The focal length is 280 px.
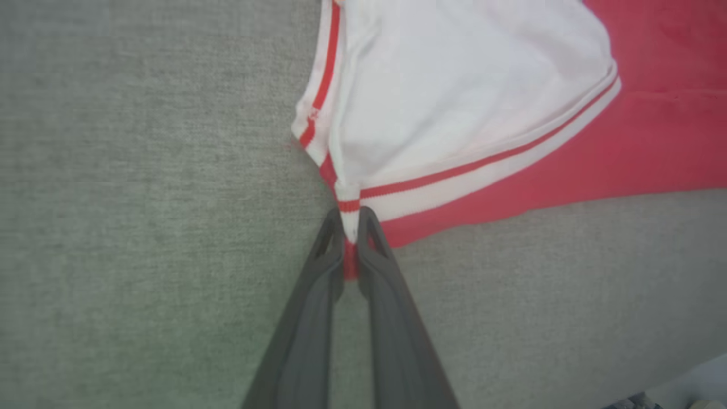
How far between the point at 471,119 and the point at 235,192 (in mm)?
102

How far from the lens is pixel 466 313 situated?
0.12 metres

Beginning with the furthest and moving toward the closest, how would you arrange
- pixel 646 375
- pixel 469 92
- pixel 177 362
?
pixel 646 375 > pixel 469 92 > pixel 177 362

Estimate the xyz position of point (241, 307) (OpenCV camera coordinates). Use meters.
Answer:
(-0.044, 0.042, 0.100)

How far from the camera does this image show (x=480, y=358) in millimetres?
122

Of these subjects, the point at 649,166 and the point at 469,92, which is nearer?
the point at 469,92

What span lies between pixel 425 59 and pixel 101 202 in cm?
13.6

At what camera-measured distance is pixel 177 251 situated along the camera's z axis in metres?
0.10

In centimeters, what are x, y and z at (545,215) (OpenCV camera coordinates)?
(9.0, 1.1, 13.6)

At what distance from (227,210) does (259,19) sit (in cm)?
8.1

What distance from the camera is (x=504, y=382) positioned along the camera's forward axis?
12.4 cm

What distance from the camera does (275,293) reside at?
10.3cm

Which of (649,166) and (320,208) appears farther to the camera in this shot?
(649,166)

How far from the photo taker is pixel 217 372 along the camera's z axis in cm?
9.6

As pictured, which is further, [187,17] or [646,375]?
[646,375]

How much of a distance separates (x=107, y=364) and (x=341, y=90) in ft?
0.42

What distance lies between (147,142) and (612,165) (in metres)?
0.21

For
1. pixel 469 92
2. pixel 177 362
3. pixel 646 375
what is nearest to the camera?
pixel 177 362

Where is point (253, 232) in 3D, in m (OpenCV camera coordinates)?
(-0.041, 0.014, 0.103)

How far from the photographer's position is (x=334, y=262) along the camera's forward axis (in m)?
0.08

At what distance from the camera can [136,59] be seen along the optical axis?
10.2 centimetres

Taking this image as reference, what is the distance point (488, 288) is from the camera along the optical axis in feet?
0.41

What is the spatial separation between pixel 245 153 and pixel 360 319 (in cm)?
7.9
